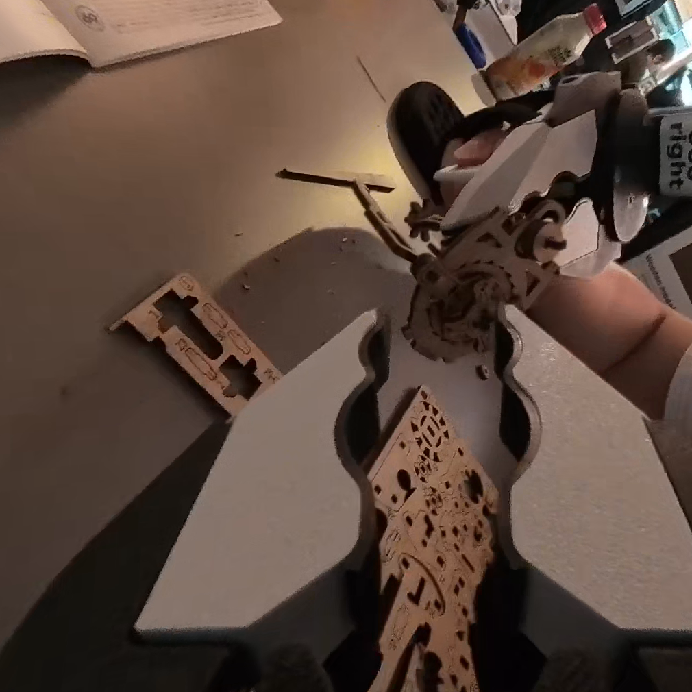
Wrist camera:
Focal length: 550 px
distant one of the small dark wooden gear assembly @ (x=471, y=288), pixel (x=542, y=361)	small dark wooden gear assembly @ (x=471, y=288)
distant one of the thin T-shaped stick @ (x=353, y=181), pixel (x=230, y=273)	thin T-shaped stick @ (x=353, y=181)
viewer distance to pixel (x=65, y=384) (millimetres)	154
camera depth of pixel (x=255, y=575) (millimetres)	72
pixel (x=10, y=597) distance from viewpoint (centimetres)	12.7
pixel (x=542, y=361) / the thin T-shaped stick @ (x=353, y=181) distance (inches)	8.9
